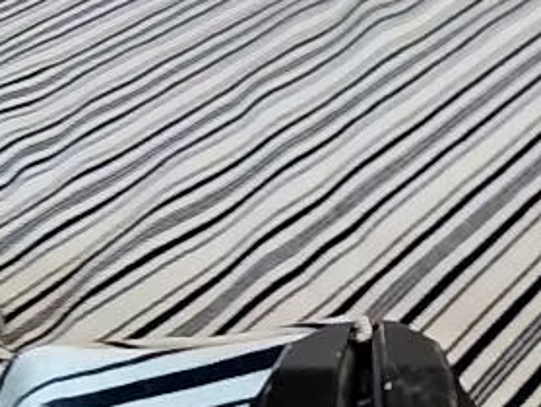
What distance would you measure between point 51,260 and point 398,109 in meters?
0.150

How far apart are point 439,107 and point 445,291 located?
3.90 inches

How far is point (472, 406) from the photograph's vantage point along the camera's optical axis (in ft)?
0.216

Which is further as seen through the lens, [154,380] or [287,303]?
[287,303]

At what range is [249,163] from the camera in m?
0.249

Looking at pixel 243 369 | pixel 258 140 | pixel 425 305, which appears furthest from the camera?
pixel 258 140

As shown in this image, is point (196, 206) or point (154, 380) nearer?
point (154, 380)

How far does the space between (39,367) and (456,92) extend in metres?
0.201

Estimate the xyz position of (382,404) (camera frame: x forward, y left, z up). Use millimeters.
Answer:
(69, -13, -25)

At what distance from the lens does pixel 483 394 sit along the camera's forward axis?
15.9 centimetres

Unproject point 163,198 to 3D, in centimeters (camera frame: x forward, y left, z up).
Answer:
(24.1, 4.0, 0.1)

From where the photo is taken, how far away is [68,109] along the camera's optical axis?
289mm

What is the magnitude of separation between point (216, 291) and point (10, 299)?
0.226 feet

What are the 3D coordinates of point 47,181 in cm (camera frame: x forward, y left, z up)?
(25.8, 8.6, 0.7)

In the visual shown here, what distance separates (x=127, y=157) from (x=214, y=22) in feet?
0.330

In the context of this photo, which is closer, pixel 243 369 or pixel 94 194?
pixel 243 369

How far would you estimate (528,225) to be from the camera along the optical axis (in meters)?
0.201

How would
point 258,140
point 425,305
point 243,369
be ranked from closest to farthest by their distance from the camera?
point 243,369
point 425,305
point 258,140

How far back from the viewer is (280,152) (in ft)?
0.823

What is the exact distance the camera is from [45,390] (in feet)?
0.452

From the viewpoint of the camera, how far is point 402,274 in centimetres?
19.7

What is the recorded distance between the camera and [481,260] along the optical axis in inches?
7.66

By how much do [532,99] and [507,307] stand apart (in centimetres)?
11.2
